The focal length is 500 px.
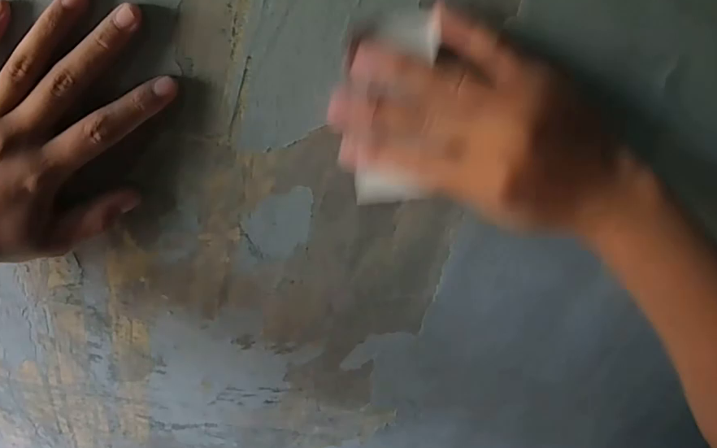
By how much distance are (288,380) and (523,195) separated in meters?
0.236

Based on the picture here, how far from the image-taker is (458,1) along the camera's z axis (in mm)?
246

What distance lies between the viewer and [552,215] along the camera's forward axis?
0.826 feet

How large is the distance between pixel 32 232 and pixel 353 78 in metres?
0.196

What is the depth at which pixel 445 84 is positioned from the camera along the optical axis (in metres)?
0.245

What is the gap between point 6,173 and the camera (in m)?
0.209

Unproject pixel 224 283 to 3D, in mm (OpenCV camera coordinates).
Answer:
(-86, 40, 316)

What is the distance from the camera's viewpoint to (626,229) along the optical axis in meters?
0.254

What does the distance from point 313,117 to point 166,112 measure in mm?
80

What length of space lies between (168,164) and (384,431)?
32.7 cm

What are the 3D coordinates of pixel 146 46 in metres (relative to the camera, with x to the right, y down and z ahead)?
(-0.106, -0.089, 0.226)

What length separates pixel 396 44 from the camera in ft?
0.818

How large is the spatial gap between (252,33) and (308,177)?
90 mm

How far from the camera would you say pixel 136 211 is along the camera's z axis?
10.86 inches

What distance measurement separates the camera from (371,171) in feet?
0.890

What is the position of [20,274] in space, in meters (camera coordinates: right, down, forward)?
(-0.225, 0.043, 0.284)

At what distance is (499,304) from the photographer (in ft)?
1.233
